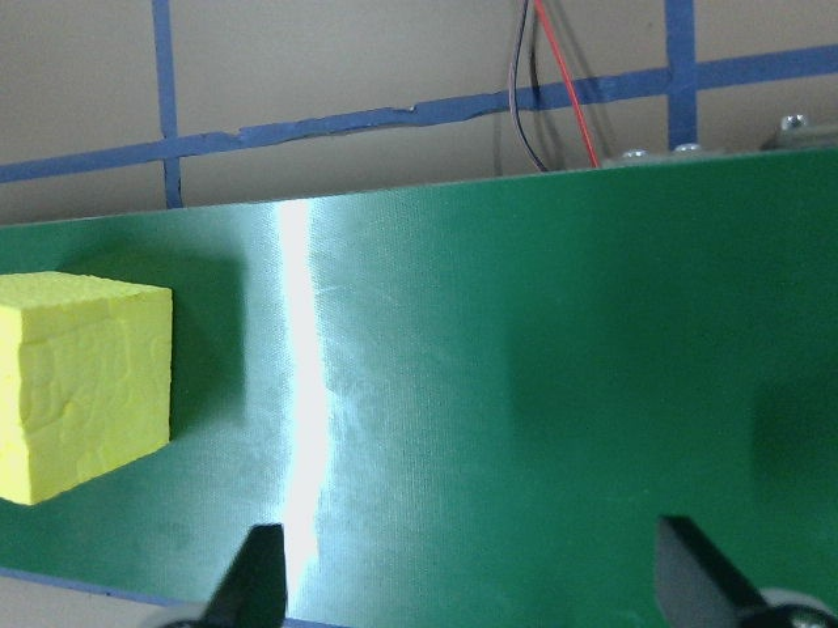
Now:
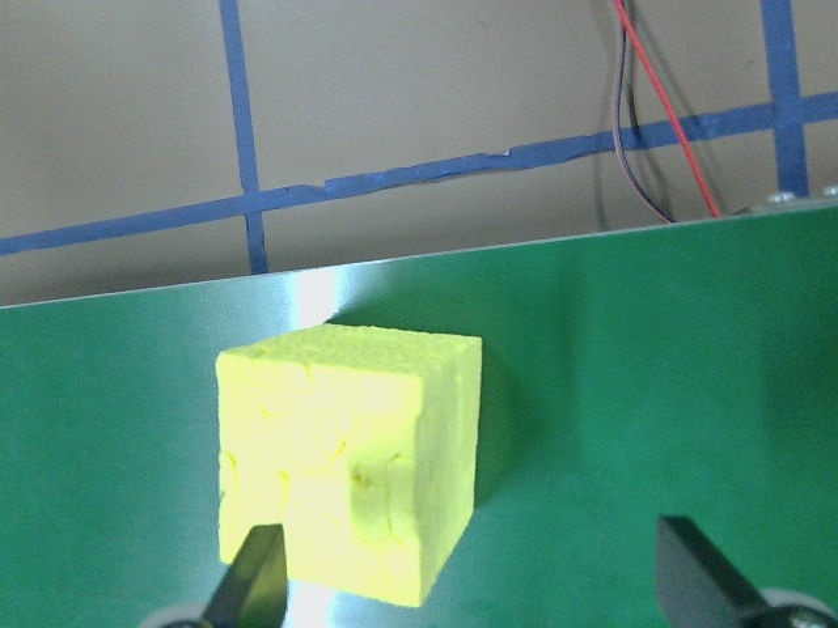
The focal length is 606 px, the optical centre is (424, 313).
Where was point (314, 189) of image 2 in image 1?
[229, 136]
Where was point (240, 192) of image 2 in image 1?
[159, 138]
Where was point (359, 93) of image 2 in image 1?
[275, 42]
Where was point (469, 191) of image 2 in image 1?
[375, 145]
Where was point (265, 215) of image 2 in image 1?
[182, 161]
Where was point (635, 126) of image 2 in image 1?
[536, 86]
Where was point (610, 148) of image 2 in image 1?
[508, 107]
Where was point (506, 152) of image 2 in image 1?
[411, 107]
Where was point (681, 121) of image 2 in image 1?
[577, 82]
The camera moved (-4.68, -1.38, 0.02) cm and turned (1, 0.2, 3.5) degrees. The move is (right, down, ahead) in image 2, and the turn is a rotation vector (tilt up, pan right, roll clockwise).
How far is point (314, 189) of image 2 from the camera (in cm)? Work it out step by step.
Match in image 1: (229, 136)
Lens distortion: small
Without the rotation = (229, 136) rotated by (-1, -0.2, -3.5) degrees = (218, 159)
Shift in x = 218 - 314 = -96 px
Pixels from centre = 218 - 424 = -206 px
Depth = (focal length * move right - pixels from centre * move ahead) / shift = (606 * (-4.68) - (-206) * 0.02) / (-96) = (-2836.08 - (-4.12)) / (-96) = -2831.96 / (-96) = 29.5 cm
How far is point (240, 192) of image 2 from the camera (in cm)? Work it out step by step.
Match in image 1: (159, 138)
Lens distortion: small
Without the rotation = (159, 138) rotated by (-1, -0.2, -3.5) degrees = (148, 166)
Shift in x = 148 - 240 = -92 px
Pixels from centre = 148 - 424 = -276 px
Depth = (focal length * move right - pixels from centre * move ahead) / shift = (606 * (-4.68) - (-276) * 0.02) / (-92) = (-2836.08 - (-5.52)) / (-92) = -2830.56 / (-92) = 30.8 cm
